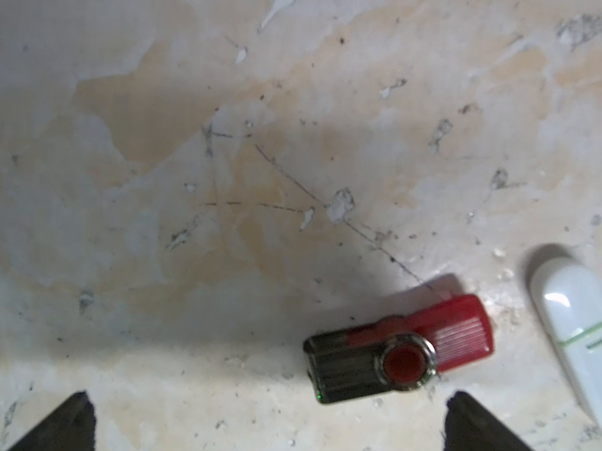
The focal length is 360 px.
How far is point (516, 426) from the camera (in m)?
0.120
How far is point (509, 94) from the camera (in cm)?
10.1
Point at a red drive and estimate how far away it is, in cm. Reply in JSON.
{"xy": [384, 356], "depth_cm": 10.6}
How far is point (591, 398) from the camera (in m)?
0.108
